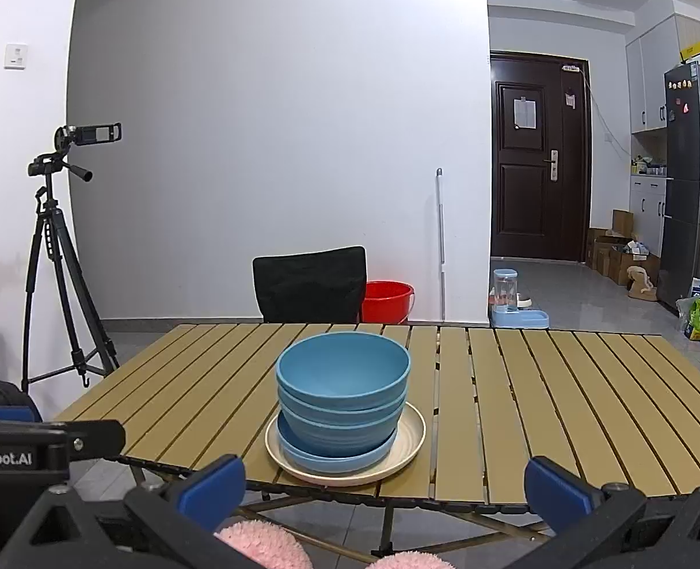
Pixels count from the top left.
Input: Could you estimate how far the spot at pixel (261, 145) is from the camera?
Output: The camera is 211 cm from the spot at pixel (261, 145).
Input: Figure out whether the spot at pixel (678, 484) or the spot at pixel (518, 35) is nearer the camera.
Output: Going with the spot at pixel (678, 484).
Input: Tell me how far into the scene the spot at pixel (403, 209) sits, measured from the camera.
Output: Roughly 202 cm from the viewpoint.
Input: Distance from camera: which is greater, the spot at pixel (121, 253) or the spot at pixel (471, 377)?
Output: The spot at pixel (121, 253) is deeper.
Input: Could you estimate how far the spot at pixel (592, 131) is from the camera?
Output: Approximately 360 cm.
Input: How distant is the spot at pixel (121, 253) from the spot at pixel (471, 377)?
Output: They're about 251 cm apart.
